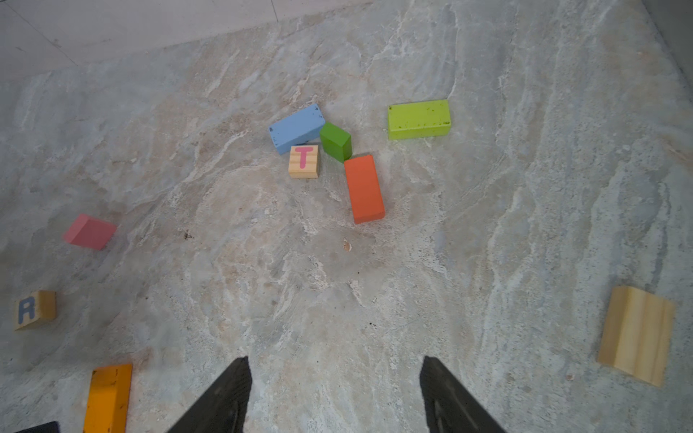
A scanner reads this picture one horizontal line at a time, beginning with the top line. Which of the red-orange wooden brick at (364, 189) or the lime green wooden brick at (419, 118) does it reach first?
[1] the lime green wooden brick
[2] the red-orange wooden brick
1
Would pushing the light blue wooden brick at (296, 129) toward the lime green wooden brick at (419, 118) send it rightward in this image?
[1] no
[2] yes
2
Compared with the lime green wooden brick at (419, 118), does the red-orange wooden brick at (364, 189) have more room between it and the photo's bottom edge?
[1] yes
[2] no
2
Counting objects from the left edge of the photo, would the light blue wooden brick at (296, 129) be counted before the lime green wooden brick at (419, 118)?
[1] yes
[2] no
1
